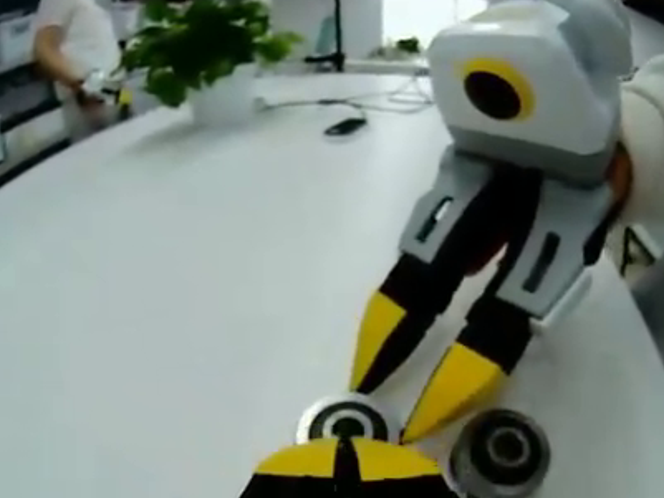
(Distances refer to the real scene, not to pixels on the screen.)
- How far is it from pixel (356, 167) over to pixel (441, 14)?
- 4739 millimetres
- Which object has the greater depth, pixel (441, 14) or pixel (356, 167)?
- pixel (441, 14)
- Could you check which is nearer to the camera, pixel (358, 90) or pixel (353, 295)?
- pixel (353, 295)
